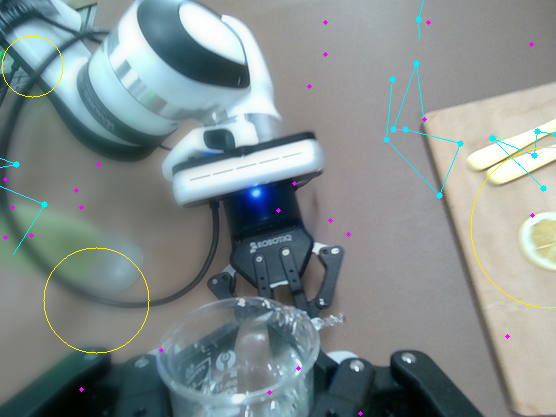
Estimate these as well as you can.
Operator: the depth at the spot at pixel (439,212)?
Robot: 38.9 cm
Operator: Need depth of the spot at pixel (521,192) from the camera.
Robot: 35.5 cm
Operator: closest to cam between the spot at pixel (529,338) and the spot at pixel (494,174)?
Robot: the spot at pixel (529,338)
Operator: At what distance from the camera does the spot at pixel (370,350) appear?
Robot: 35.8 cm
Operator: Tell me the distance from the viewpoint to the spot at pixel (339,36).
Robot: 52.7 cm
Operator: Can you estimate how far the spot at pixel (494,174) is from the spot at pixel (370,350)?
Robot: 23.4 cm
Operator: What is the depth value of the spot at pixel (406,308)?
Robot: 36.3 cm
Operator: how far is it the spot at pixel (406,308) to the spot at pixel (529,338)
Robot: 10.9 cm
